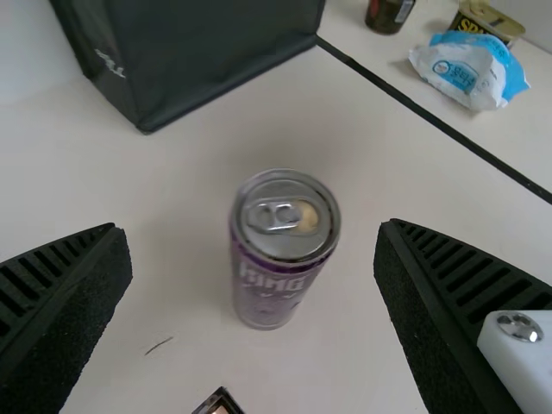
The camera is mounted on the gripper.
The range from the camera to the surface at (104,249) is 100 millimetres.
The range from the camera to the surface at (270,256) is 156 millimetres.
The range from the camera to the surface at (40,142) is 335 millimetres.
